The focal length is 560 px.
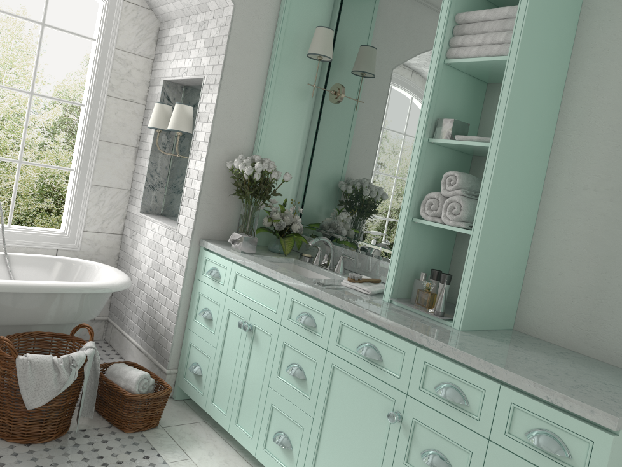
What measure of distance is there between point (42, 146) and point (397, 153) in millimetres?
7322

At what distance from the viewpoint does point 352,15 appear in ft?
13.1

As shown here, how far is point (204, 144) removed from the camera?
3851mm

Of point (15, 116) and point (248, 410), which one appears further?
point (15, 116)

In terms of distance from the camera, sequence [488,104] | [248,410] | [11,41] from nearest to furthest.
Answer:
[488,104] < [248,410] < [11,41]

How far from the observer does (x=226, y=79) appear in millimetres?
3799

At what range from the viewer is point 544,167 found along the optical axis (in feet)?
9.04

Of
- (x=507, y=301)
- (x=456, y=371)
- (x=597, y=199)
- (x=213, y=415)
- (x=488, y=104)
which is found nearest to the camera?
(x=456, y=371)

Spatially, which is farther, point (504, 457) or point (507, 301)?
point (507, 301)

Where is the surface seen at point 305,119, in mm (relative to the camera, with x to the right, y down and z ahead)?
(-41, -853, 4199)

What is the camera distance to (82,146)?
14.7ft

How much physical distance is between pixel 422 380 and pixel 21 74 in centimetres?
850

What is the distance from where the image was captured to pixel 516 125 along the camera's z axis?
2.54 m

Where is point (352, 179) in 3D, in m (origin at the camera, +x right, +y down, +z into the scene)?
(0.29, -0.37, 3.84)

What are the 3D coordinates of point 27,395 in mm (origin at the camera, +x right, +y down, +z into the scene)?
(-1469, 838, 2975)

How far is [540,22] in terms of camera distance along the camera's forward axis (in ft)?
8.24

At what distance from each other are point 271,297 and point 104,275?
1618mm

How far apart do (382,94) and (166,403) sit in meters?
2.55

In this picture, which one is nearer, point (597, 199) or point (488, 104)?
point (597, 199)

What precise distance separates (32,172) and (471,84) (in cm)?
798

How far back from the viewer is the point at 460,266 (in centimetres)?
312

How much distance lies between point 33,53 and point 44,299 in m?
6.58

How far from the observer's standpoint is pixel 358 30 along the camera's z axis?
3.93 m
